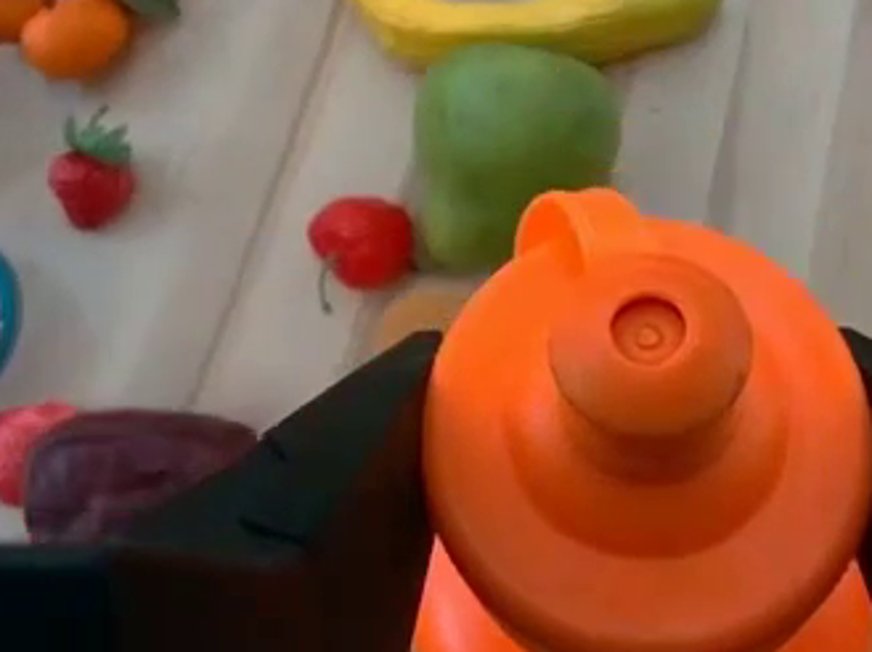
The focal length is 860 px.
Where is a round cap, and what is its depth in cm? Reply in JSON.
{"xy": [650, 420], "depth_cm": 7.1}
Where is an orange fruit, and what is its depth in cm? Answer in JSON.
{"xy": [72, 35], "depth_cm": 37.2}
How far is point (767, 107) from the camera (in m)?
0.380
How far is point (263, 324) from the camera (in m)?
0.360
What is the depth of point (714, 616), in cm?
7.4
